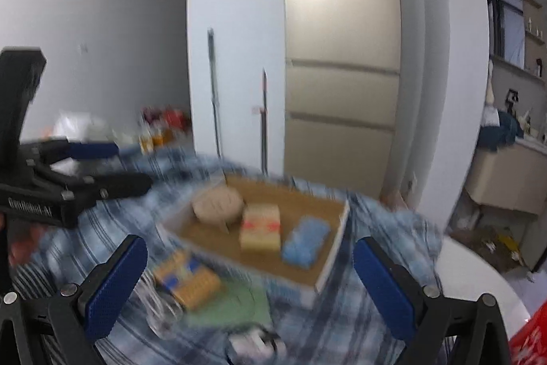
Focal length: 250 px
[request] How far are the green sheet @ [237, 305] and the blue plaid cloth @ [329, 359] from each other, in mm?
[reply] Around 125 millimeters.
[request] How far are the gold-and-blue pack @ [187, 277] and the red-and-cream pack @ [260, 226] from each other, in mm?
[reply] Around 137 millimeters.
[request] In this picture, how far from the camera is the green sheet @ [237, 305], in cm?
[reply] Around 25.6 centimeters.
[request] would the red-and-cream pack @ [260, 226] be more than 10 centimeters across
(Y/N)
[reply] N.
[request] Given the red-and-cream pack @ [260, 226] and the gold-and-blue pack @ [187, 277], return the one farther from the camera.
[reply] The red-and-cream pack.
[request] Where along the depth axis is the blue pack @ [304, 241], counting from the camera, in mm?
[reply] Around 320 millimeters.
